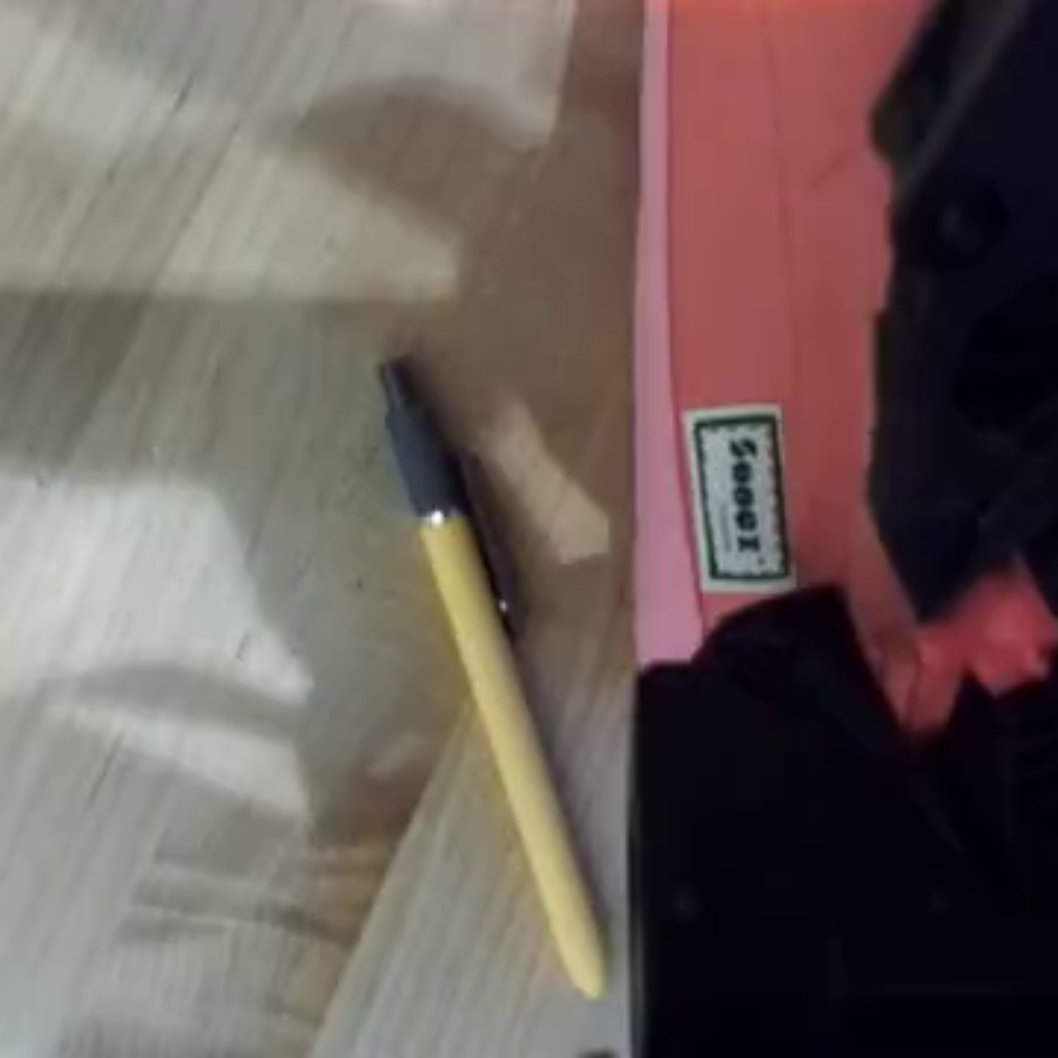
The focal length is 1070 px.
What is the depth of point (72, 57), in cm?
20.1
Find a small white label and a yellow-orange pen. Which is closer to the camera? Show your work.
Small white label: pixel (736, 498), depth ≈ 20.1 cm
Yellow-orange pen: pixel (498, 692), depth ≈ 22.8 cm
Comparison: 20.1 < 22.8
Answer: small white label
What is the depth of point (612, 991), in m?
0.249
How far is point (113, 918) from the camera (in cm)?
20.9
